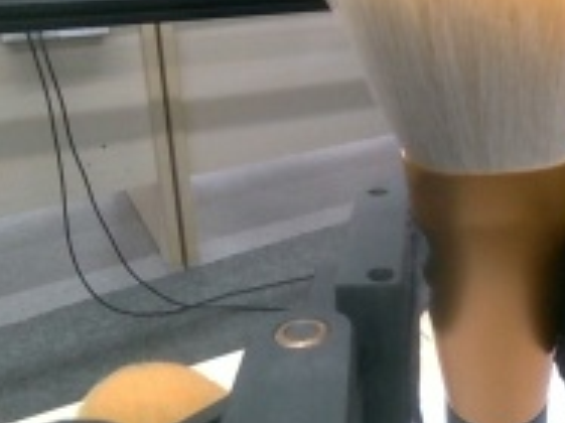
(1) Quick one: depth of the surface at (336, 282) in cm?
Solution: 8 centimetres from the camera.
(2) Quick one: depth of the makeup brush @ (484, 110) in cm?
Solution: 7 centimetres from the camera.
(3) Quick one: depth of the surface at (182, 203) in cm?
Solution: 154 centimetres from the camera.
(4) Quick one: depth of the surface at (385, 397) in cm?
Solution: 8 centimetres from the camera.
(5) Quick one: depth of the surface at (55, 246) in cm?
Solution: 163 centimetres from the camera.
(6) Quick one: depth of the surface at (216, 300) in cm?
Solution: 153 centimetres from the camera.
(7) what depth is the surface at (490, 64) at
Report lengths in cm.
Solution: I'd estimate 7 centimetres.
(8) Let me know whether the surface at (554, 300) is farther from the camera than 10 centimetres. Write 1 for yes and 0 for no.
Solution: 0
